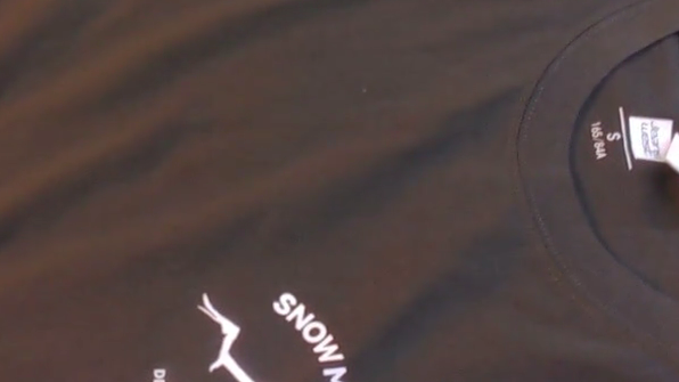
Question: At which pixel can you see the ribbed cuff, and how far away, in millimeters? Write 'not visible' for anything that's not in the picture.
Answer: not visible

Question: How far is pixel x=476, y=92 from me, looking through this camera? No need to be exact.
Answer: Pixel x=476, y=92 sits about 462 millimeters away.

